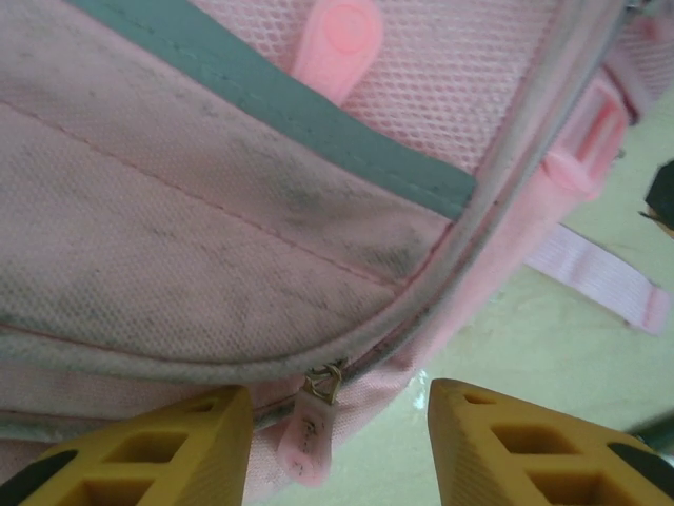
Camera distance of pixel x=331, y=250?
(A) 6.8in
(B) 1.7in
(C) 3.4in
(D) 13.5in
C
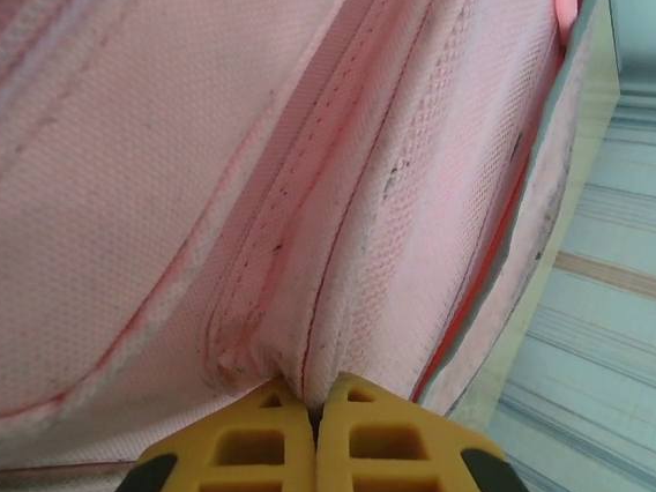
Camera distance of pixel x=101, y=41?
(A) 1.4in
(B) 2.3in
B
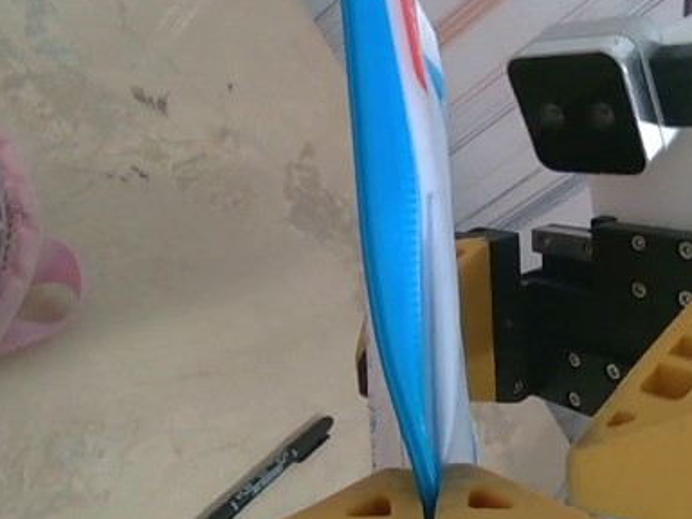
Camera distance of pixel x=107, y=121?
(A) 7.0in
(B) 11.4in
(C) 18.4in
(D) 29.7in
C
